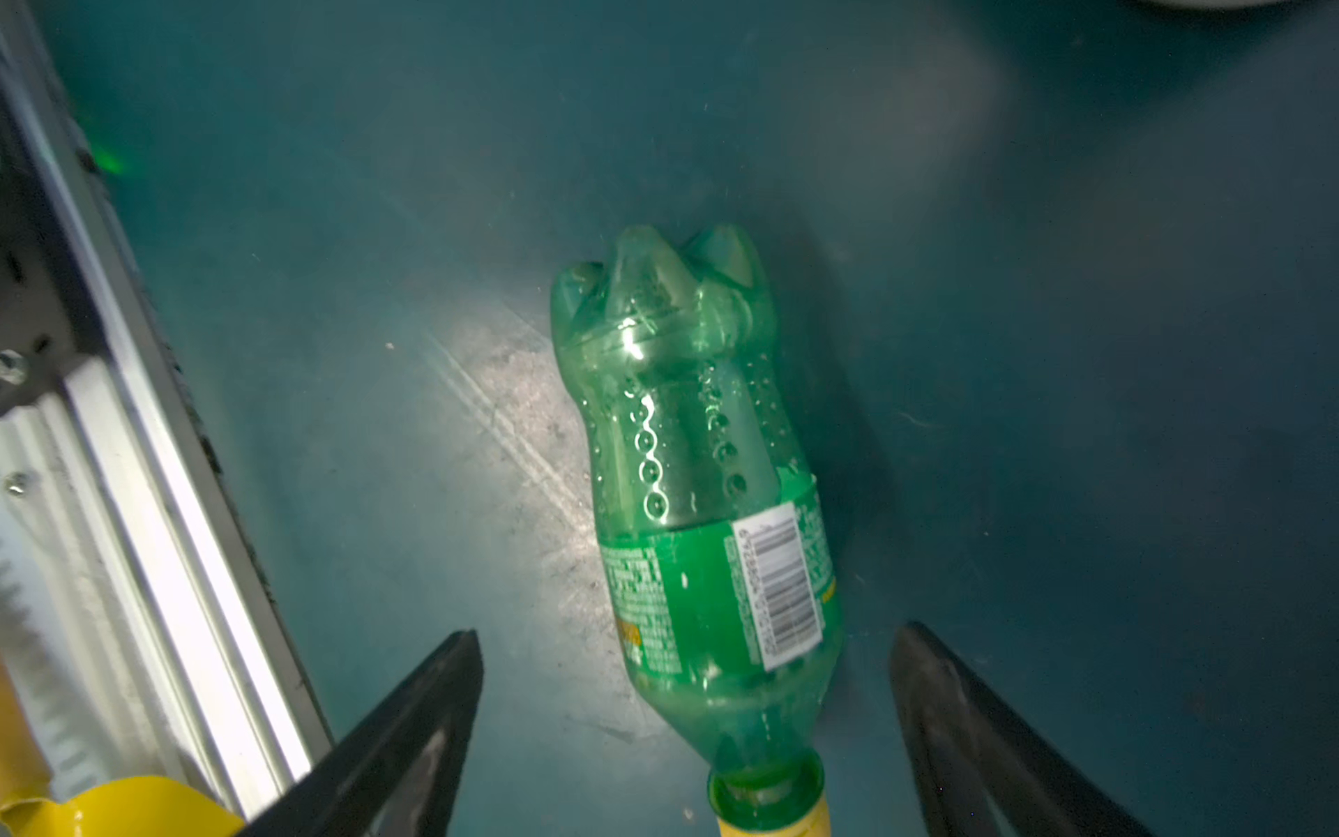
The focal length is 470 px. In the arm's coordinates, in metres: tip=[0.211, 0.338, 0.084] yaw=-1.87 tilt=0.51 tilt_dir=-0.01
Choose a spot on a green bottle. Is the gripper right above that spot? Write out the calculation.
Green bottle: at (708, 518)
Where the gripper would land: (673, 629)
Gap right in the image ≈ 0.008 m
Gap up in the image ≈ 0.022 m
Image right, in the arm's axes = (cos(yaw), sin(yaw)) = (cos(-1.87), sin(-1.87)) = (-0.295, -0.956)
Image up, in the arm's axes = (-sin(yaw), cos(yaw)) = (0.956, -0.295)
Move = gap right × image right + gap up × image up = 0.008 × (-0.295, -0.956) + 0.022 × (0.956, -0.295) = (0.019, -0.014) m
Target = tip + move = (0.211, 0.338) + (0.019, -0.014) = (0.230, 0.324) m
Distance to move = √(0.019² + (-0.014)²) = 0.024 m
Lined up (within 0.02 m)? 0.024 ≥ 0.02, so no
